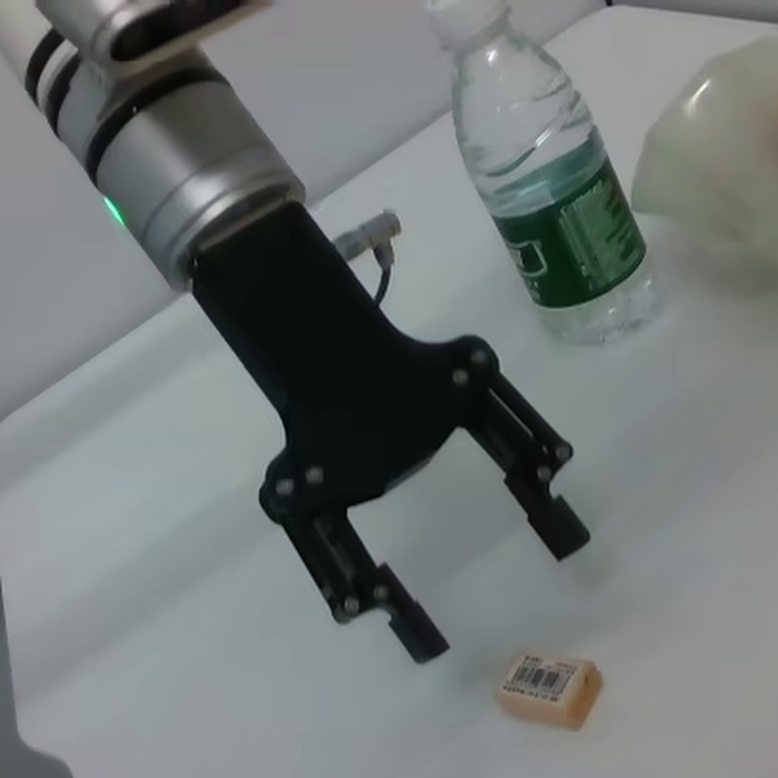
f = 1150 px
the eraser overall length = 1.3 inches
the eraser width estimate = 0.9 inches
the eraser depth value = 15.8 inches
